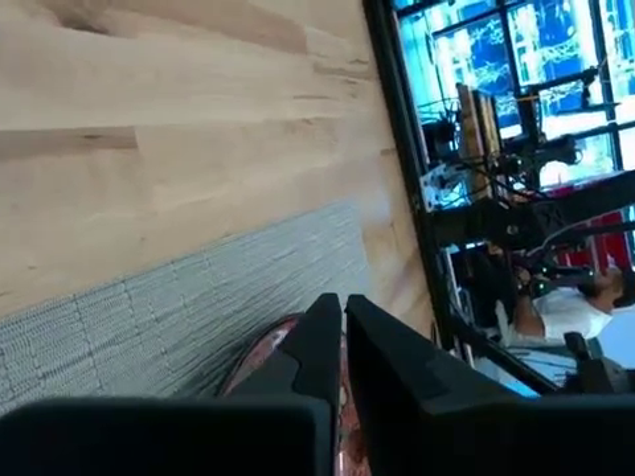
Query: I want to know how far the surface at (27, 286) is from the camera. Tell me briefly.
Result: The depth is 6.2 inches.
Query: I want to know how far the surface at (147, 76) is from the camera. Tell me briefly.
Result: The depth is 8.9 inches.
Query: I want to know how far the surface at (217, 95) is from the camera. Tell me briefly.
Result: The depth is 10.8 inches.
Query: I want to know how far the surface at (547, 57) is from the camera. Tell me briefly.
Result: The depth is 127.3 inches.
Query: I want to know how far the surface at (209, 316) is from the camera. Tell me briefly.
Result: The depth is 9.3 inches.
Query: I want to know how far the surface at (58, 161) is from the camera. Tell me briefly.
Result: The depth is 6.9 inches.
